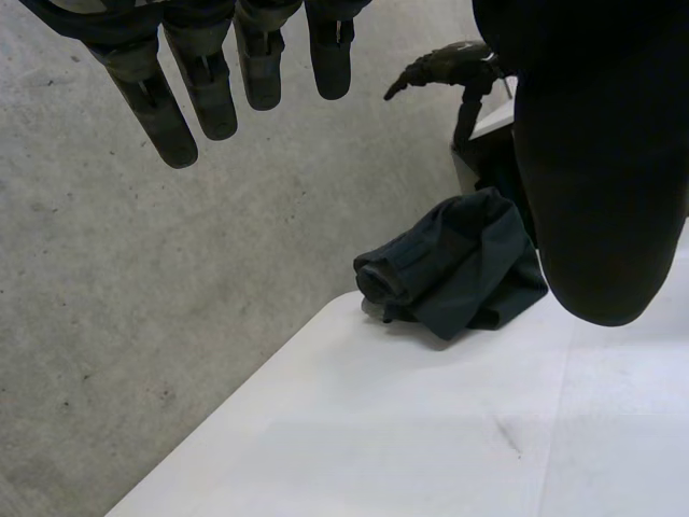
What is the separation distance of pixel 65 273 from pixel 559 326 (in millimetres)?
645

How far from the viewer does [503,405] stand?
1.329ft

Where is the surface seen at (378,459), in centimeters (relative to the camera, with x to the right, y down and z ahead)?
(3.2, 19.3, 41.2)

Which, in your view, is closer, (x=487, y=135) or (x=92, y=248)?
(x=92, y=248)

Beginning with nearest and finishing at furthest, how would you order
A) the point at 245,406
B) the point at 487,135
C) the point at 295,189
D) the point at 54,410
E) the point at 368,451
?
1. the point at 368,451
2. the point at 54,410
3. the point at 245,406
4. the point at 295,189
5. the point at 487,135

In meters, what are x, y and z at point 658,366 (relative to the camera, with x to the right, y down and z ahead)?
(0.272, 0.091, 0.364)

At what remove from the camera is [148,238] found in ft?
2.24

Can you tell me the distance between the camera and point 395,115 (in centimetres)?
138.9

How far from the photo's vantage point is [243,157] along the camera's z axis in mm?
871

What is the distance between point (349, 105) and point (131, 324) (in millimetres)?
850

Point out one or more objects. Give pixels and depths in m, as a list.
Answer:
- garment (458,270): 0.559 m

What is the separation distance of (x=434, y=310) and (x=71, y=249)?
51.4 cm

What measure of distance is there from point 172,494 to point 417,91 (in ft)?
4.78

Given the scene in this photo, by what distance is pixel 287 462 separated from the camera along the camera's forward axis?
47.5cm

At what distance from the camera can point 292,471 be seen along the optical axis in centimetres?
45.6

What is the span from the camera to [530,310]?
1.763 feet

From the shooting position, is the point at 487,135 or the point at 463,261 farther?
the point at 487,135

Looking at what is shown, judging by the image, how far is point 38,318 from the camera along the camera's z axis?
0.55m
